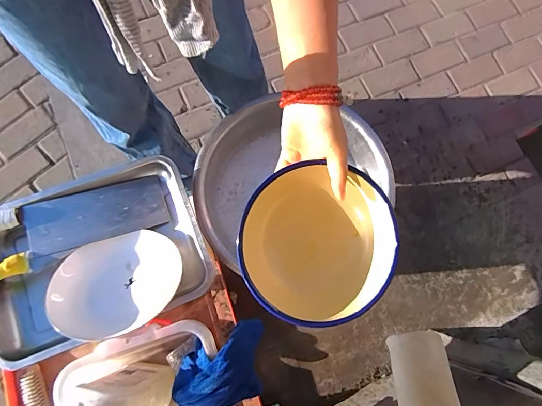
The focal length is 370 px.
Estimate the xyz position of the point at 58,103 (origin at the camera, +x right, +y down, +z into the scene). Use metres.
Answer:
(-0.697, -0.325, 1.242)

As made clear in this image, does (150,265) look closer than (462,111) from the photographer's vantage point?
Yes

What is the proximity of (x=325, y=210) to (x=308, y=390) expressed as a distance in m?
0.760

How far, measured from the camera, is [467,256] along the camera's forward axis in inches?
43.54

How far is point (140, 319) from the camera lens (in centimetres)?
55.3

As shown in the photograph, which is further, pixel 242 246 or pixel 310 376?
pixel 310 376

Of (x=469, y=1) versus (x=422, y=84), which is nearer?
(x=422, y=84)

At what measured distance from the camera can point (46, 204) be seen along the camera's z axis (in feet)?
2.097

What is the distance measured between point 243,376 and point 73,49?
521mm

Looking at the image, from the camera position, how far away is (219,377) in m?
0.461

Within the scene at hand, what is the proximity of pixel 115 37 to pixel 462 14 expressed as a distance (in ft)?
4.876

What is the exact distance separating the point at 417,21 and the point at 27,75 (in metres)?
1.395

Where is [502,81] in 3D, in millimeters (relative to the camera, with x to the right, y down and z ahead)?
(828, -435, 1286)

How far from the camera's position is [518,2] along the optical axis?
139.2cm

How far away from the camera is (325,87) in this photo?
1.178 ft

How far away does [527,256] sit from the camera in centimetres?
110.7

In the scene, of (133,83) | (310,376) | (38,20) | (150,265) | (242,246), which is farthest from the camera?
(310,376)

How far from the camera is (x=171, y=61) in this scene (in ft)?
4.252

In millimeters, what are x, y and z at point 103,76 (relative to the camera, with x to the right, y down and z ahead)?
(-271, -205, 611)

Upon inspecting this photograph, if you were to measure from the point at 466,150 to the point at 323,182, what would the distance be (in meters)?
0.998

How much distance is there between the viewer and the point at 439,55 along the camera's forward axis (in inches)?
52.04

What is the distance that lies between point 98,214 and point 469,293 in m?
1.033

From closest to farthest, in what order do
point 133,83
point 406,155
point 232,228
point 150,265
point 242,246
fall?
1. point 242,246
2. point 150,265
3. point 133,83
4. point 232,228
5. point 406,155
